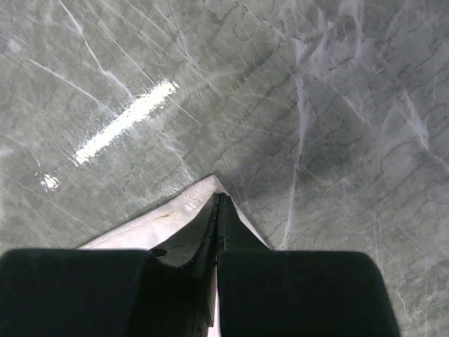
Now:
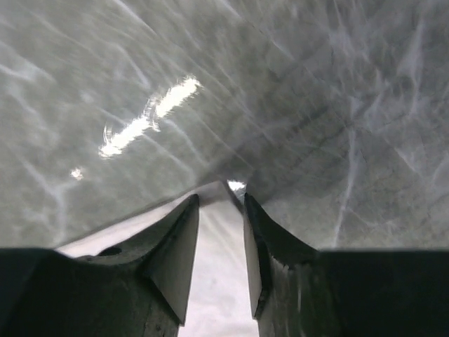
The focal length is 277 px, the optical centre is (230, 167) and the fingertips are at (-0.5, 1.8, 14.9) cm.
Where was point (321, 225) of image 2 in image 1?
[275, 186]
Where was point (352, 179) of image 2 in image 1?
[303, 132]
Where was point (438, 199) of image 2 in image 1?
[389, 151]
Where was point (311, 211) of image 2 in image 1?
[263, 171]
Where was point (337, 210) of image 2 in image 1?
[290, 169]
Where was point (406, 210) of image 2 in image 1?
[359, 166]
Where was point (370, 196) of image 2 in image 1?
[322, 151]
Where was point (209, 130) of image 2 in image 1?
[150, 81]
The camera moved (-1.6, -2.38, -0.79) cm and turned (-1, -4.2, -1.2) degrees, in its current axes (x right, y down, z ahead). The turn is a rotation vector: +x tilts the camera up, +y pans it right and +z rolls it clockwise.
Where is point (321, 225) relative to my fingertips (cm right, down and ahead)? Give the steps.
Match in image 1: (275, 186)
Lens distortion: small
Corrected for the turn = (275, 186) rotated by (1, 4.2, 1.2) degrees = (296, 183)
Shift in y = 183 - 225 = -42 px
Pixels from centre = 183 - 167 = 16 px
Depth = (focal length * move down - pixels from centre * move ahead) / shift = (277 * (-2.38) - 16 * (-0.79)) / (-42) = (-659.26 - (-12.64)) / (-42) = -646.62 / (-42) = 15.4 cm
Right of the camera = (x - centre x) * depth / focal length = (321 - 230) * 15.4 / 277 = 5.1 cm
Down from the camera = (y - centre y) * depth / focal length = (225 - 167) * 15.4 / 277 = 3.2 cm
Offset = (right, down, depth) - fingertips = (5.1, 3.2, 15.4) - (-0.5, 1.8, 14.9) = (5.6, 1.4, 0.5) cm
Between the fingers? no
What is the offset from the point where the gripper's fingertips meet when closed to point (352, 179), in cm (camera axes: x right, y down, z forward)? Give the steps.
Match in image 1: (303, 132)
Lens distortion: small
Corrected for the turn = (303, 132) rotated by (1, 4.2, 1.2) degrees = (326, 128)
Shift in y = 128 - 179 = -51 px
Pixels from centre = 128 - 167 = -39 px
Depth = (focal length * move down - pixels from centre * move ahead) / shift = (277 * (-2.38) - (-39) * (-0.79)) / (-51) = (-659.26 - 30.81) / (-51) = -690.07 / (-51) = 13.5 cm
Right of the camera = (x - centre x) * depth / focal length = (352 - 230) * 13.5 / 277 = 5.9 cm
Down from the camera = (y - centre y) * depth / focal length = (179 - 167) * 13.5 / 277 = 0.6 cm
Offset = (right, down, depth) - fingertips = (5.9, 0.6, 13.5) - (-0.5, 1.8, 14.9) = (6.4, -1.2, -1.4) cm
Between the fingers? no
